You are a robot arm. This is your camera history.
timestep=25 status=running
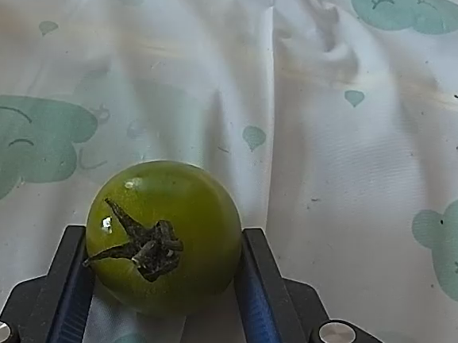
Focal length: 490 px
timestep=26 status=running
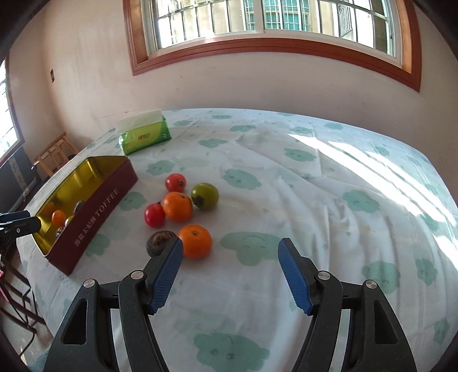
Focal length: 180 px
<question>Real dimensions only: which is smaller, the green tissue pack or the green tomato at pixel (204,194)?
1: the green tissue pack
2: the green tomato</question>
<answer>2</answer>
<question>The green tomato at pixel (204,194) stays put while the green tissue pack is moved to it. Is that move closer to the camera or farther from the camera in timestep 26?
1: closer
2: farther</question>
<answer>1</answer>
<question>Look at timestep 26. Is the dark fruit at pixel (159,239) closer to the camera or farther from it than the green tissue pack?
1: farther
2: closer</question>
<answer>2</answer>
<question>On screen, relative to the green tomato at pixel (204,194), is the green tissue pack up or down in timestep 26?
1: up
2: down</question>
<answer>1</answer>
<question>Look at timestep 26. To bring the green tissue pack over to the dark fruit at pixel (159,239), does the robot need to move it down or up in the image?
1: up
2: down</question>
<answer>2</answer>
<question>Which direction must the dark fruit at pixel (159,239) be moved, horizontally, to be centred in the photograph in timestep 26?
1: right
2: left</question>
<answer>1</answer>
